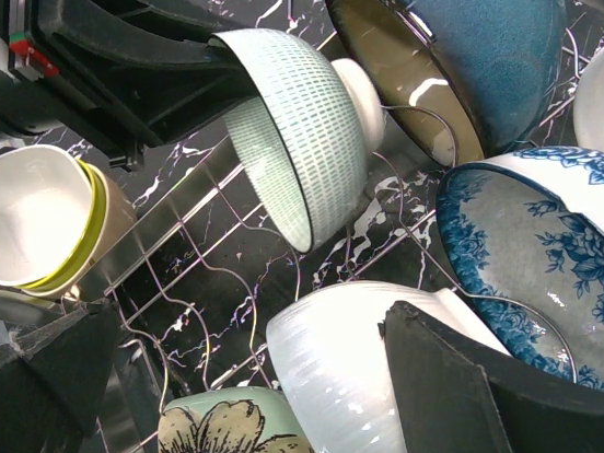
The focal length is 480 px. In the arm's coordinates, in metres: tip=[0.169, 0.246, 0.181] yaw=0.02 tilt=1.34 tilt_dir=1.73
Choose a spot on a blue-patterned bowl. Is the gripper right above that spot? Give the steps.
Blue-patterned bowl: pixel (577, 237)
Going straight down, the gripper lands at: (283, 332)
Offset right in the picture ≈ 0.103 m
Offset up in the picture ≈ 0.047 m
Picture right, in the arm's axes = (cos(yaw), sin(yaw)) = (cos(0.02), sin(0.02)) = (1.000, 0.020)
Picture up, in the arm's axes = (-sin(yaw), cos(yaw)) = (-0.020, 1.000)
Move = offset right × picture right + offset up × picture up = 0.103 × (1.000, 0.020) + 0.047 × (-0.020, 1.000) = (0.102, 0.049) m
Goal = tip + move = (0.169, 0.246) + (0.102, 0.049) = (0.271, 0.295) m
Length of the move = √(0.102² + 0.049²) = 0.113 m
Lined up (within 0.02 m)? 0.113 ≥ 0.02, so no
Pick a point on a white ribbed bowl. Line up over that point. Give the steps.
White ribbed bowl: pixel (293, 127)
Going straight down, the gripper lands at: (283, 332)
Offset right in the picture ≈ 0.013 m
Offset up in the picture ≈ 0.078 m
Picture right, in the arm's axes = (cos(yaw), sin(yaw)) = (cos(0.02), sin(0.02)) = (1.000, 0.020)
Picture up, in the arm's axes = (-sin(yaw), cos(yaw)) = (-0.020, 1.000)
Move = offset right × picture right + offset up × picture up = 0.013 × (1.000, 0.020) + 0.078 × (-0.020, 1.000) = (0.011, 0.078) m
Goal = tip + move = (0.169, 0.246) + (0.011, 0.078) = (0.180, 0.324) m
Length of the move = √(0.011² + 0.078²) = 0.079 m
Lined up to begin with (within 0.02 m)? 0.079 ≥ 0.02, so no
